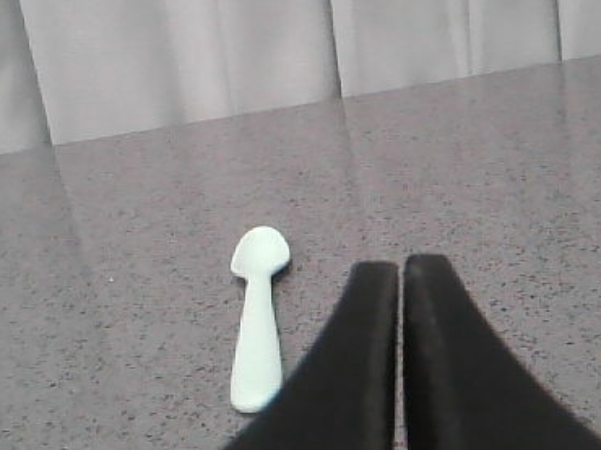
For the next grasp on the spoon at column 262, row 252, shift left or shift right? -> left
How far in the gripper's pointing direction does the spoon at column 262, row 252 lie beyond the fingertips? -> approx. 292 mm
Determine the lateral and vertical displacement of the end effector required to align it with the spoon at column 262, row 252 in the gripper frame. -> 70 mm left; 169 mm down
